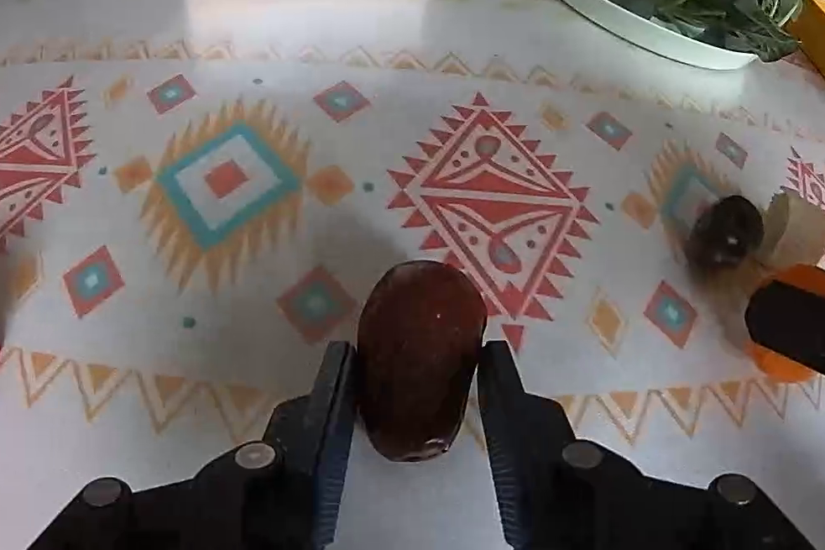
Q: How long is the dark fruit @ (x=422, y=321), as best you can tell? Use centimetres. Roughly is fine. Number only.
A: 5
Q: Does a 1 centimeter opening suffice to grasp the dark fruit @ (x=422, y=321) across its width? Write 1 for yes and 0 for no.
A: 0
